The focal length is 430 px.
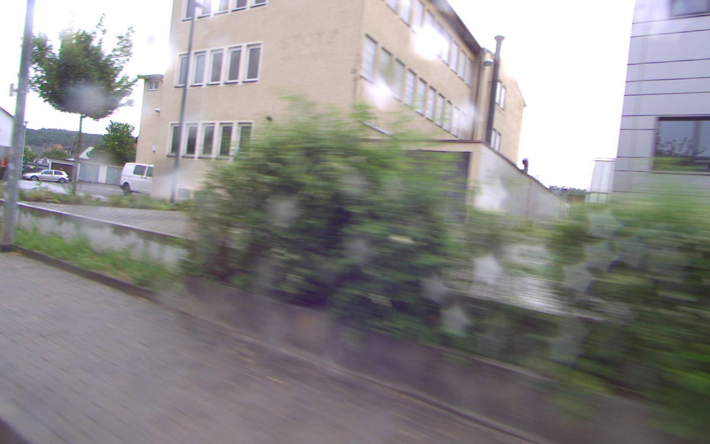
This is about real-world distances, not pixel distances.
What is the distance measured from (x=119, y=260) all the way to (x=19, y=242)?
2.74m

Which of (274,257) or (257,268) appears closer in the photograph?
(274,257)

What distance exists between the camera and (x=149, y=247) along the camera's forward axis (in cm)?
642

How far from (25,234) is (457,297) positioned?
846 centimetres

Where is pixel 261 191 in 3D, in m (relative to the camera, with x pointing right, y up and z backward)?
(-0.86, 0.28, -4.10)

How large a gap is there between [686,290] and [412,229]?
2.04 meters

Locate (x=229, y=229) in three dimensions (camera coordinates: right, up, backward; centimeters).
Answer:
(-131, -8, -464)

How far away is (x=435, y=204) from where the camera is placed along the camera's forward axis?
3562 millimetres

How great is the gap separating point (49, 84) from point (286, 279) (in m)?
11.4

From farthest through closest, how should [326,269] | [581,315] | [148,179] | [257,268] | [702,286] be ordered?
[148,179], [257,268], [326,269], [581,315], [702,286]

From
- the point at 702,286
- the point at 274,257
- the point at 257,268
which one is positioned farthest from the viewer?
the point at 257,268

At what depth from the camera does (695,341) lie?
260 cm

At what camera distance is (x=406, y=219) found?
3.46 metres

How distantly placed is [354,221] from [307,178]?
21.9 inches

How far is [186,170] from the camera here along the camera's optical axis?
71.5ft

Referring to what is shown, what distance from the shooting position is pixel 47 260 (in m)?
6.82

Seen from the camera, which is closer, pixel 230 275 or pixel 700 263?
pixel 700 263

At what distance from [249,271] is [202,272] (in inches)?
24.9

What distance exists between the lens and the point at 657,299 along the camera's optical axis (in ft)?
7.87

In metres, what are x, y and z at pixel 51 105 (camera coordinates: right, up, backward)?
(-8.37, 3.09, -12.45)

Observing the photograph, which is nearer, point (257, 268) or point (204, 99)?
point (257, 268)

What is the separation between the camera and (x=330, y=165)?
149 inches

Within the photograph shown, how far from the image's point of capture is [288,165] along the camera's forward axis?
3.78 metres
